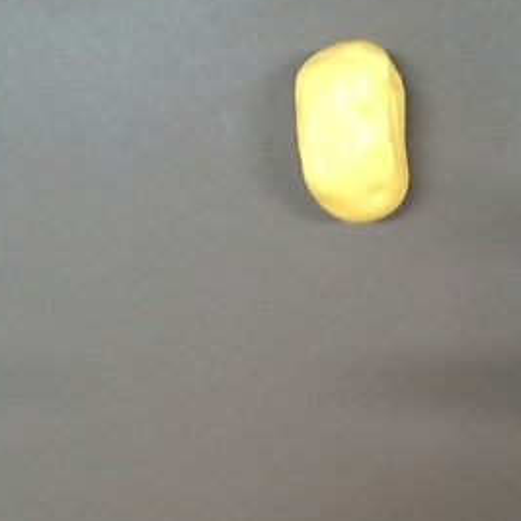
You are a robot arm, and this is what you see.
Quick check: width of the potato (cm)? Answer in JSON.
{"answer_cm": 5.3}

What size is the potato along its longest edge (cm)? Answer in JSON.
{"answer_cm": 8.9}

